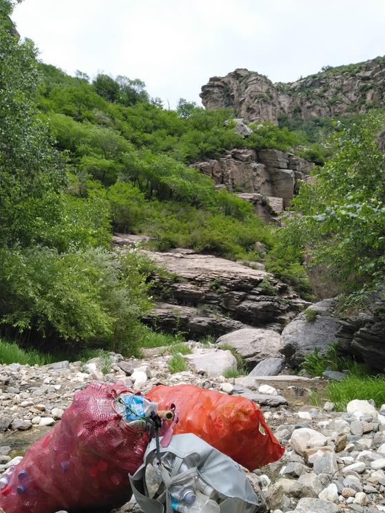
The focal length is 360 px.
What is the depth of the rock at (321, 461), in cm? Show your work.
Edges: (309, 460), (336, 460)
Physical size ≈ 19.9 cm
Size in the image = 336 − 309 = 27 px
Depth = focal length × physical size ÷ size in the image = 360 × 19.9 ÷ 27 = 265.3 cm
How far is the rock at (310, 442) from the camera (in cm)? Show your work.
Edges: (289, 441), (327, 441)
Physical size ≈ 33.0 cm
Size in the image = 327 − 289 = 38 px
Depth = focal length × physical size ÷ size in the image = 360 × 33.0 ÷ 38 = 312.6 cm
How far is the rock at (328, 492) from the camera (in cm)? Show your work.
Edges: (318, 496), (338, 496)
Physical size ≈ 12.9 cm
Size in the image = 338 − 318 = 20 px
Depth = focal length × physical size ÷ size in the image = 360 × 12.9 ÷ 20 = 232.2 cm
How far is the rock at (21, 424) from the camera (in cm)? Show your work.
Edges: (11, 423), (31, 426)
Physical size ≈ 20.6 cm
Size in the image = √((31 − 11)² + (426 − 423)²) = 20 px
Depth = focal length × physical size ÷ size in the image = 360 × 20.6 ÷ 20 = 370.8 cm
